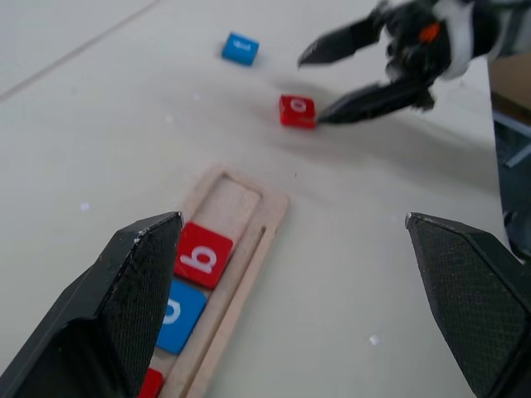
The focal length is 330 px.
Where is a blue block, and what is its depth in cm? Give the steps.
Pixel: (187, 302)
Edge pixels: (161, 347), (191, 288)
Size in the image = √((191 − 161)² + (347 − 288)²) = 66 px
True size ≈ 3.1 cm
Depth = focal length × true size / size in the image = 330 × 3.1 / 66 = 15.5 cm
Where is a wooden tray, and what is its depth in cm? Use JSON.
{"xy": [229, 203], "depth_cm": 21.9}
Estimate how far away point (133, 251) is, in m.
0.07
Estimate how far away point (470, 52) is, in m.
0.23
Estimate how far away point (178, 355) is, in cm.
15.7
